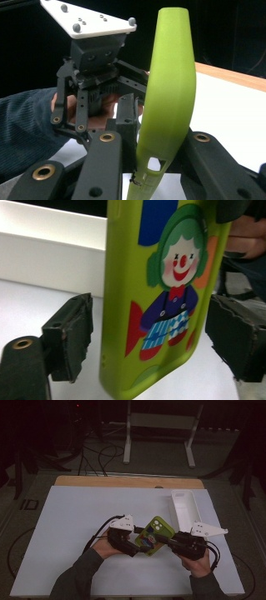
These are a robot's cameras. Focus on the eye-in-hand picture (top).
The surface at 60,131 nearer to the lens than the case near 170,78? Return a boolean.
False

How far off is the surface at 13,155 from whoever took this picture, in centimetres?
25.5 centimetres.

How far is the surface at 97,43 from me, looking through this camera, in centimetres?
17.9 centimetres.

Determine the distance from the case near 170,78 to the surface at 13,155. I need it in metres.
0.284 metres.

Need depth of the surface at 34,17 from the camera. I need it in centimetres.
73.2 centimetres.

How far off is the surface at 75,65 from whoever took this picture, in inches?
7.6 inches.

